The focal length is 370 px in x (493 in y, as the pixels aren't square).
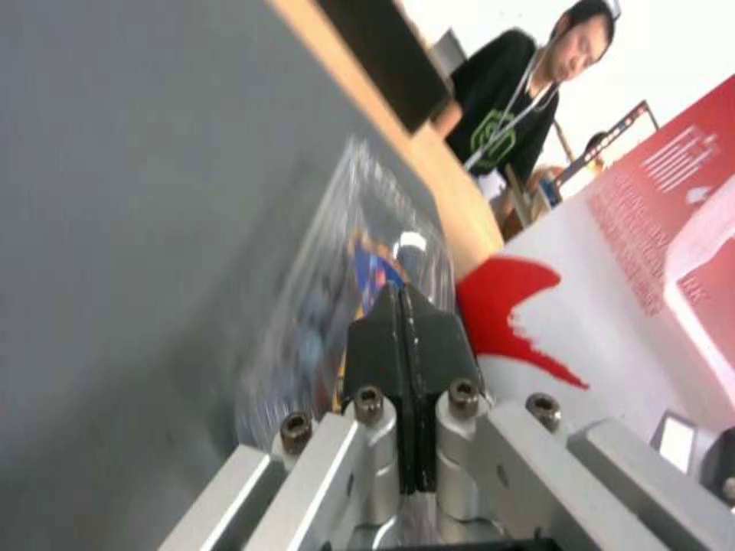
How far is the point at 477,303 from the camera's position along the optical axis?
36.8cm

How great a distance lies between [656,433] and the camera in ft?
0.782

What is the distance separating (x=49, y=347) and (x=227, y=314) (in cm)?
6.3

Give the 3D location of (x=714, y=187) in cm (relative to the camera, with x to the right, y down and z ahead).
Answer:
(24.3, -4.8, 25.1)

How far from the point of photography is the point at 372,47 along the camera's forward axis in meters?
0.480

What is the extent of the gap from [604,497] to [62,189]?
16.9 cm

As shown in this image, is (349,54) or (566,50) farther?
(566,50)

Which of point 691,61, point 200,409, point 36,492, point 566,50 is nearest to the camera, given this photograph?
point 36,492

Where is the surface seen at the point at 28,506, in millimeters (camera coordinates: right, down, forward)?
(-82, 42, 92)

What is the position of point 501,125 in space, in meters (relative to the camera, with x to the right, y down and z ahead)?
(0.660, -0.551, 1.749)

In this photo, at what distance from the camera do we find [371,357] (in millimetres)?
115

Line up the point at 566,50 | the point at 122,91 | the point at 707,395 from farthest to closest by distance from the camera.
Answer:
the point at 566,50 → the point at 707,395 → the point at 122,91

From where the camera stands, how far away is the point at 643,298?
10.45 inches

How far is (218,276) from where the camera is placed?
0.546 feet

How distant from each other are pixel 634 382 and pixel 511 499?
24.0 centimetres

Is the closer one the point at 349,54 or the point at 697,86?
the point at 349,54

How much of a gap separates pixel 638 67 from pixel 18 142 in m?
3.269

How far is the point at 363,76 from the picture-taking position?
0.488 m

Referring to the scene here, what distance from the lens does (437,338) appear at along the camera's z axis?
0.391ft

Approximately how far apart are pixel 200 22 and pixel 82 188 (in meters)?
0.146

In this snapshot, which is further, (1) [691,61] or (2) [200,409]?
(1) [691,61]

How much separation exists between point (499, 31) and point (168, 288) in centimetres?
274.7

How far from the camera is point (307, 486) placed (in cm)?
7.5
